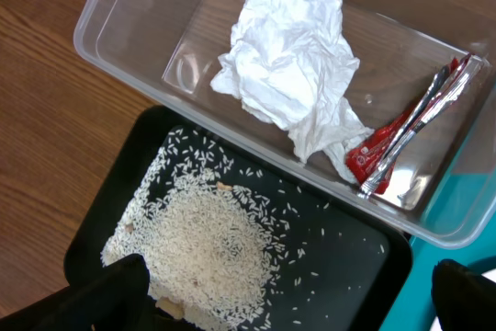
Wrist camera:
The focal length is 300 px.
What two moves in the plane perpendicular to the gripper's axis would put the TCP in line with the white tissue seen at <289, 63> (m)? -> Left 0.002 m, then up 0.037 m
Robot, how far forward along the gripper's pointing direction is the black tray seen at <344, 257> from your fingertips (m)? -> 0.143 m
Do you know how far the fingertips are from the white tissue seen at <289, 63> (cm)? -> 21.4 cm
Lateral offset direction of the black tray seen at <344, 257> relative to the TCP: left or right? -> Right
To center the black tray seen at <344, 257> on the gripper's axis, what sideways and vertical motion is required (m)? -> Right 0.050 m, then down 0.128 m
